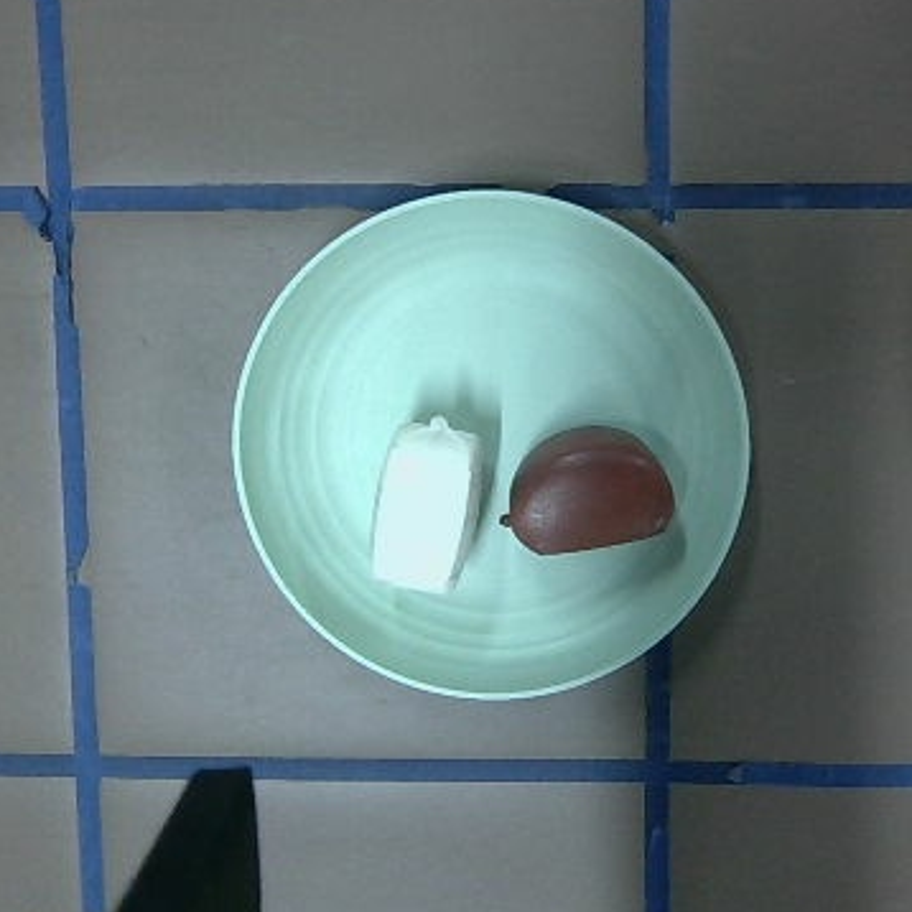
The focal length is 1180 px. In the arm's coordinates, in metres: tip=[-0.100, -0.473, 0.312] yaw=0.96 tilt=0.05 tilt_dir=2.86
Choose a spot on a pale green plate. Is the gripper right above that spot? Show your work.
Pale green plate: at (505, 312)
Going straight down, the gripper lands at: (568, 475)
Gap right in the picture ≈ -0.024 m
Gap up in the picture ≈ 0.062 m
Picture right, in the arm's axes = (cos(yaw), sin(yaw)) = (cos(0.96), sin(0.96)) = (0.574, 0.819)
Picture up, in the arm's axes = (-sin(yaw), cos(yaw)) = (-0.819, 0.574)
Move = gap right × picture right + gap up × picture up = -0.024 × (0.574, 0.819) + 0.062 × (-0.819, 0.574) = (-0.065, 0.016) m
New position = tip + move = (-0.100, -0.473) + (-0.065, 0.016) = (-0.165, -0.457) m
Length of the move = √((-0.065)² + 0.016²) = 0.067 m
Lined up (within 0.02 m)? 0.067 ≥ 0.02, so no
